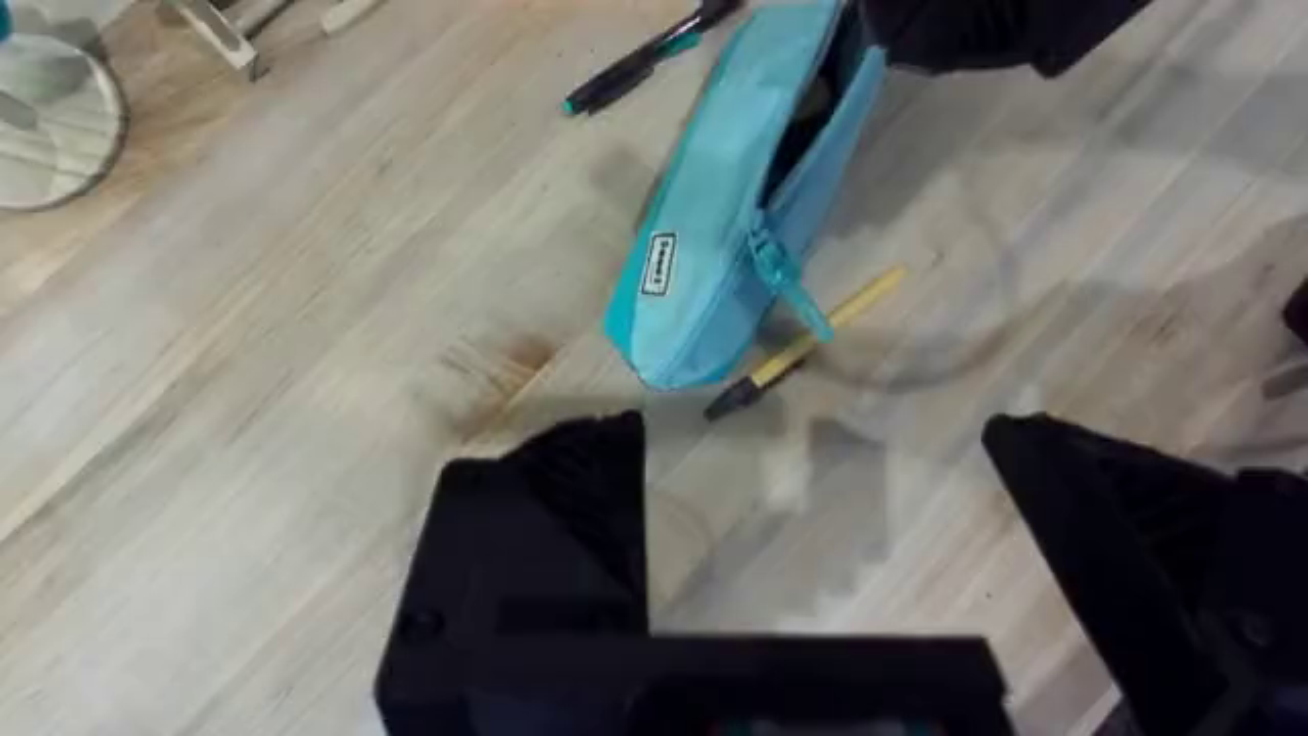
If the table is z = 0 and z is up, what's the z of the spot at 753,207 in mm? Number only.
98

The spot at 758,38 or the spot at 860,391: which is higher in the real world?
spot at 758,38

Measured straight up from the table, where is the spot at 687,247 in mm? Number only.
78

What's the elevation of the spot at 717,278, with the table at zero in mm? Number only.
97

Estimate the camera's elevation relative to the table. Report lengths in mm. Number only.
417

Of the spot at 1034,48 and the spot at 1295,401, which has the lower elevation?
spot at 1295,401

